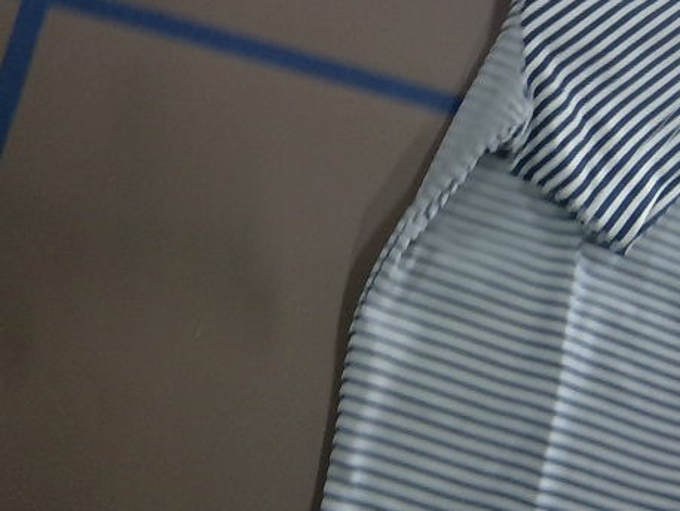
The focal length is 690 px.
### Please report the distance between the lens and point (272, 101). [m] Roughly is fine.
0.27

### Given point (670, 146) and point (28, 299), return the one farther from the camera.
point (670, 146)

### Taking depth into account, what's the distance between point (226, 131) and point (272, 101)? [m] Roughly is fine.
0.02

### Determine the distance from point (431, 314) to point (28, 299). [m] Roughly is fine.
0.15

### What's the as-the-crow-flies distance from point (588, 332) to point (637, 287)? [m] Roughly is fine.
0.03

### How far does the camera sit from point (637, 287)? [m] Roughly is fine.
0.29

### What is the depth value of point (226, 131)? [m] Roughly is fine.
0.26

